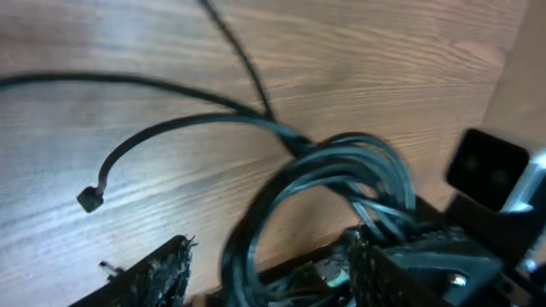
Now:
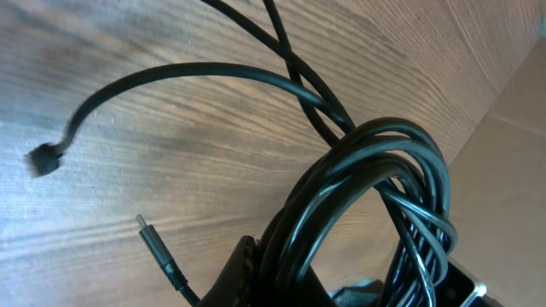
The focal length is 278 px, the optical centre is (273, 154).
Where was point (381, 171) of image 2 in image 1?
on the gripper
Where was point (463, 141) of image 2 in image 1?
[521, 13]
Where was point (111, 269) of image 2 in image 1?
[121, 241]
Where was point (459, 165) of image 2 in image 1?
[523, 47]
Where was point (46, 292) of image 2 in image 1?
[66, 272]
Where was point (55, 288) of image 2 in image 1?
[74, 267]
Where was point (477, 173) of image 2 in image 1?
out of view
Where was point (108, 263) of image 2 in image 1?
[115, 236]
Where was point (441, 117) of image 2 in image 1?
out of view
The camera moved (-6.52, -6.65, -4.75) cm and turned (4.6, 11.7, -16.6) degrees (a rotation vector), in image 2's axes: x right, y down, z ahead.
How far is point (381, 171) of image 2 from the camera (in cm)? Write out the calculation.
In image 1: it moves with the camera, so can't triangulate
Depth ≈ 9.0 cm
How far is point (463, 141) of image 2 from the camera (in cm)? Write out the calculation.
In image 1: (521, 13)
Lens distortion: small
With the camera's turn undone = (521, 13) rotated by (-4.6, -11.7, 16.6) degrees = (450, 113)
Shift in y = 113 − 141 = -28 px
Pixels from centre = 113 − 154 = -41 px
Depth = (focal length × move down − pixels from centre × move ahead) ÷ shift = (278 × (-6.65) − (-41) × (-4.75)) ÷ (-28) = (-1848.7 − 194.75) ÷ (-28) = -2043.45 ÷ (-28) = 73.0 cm
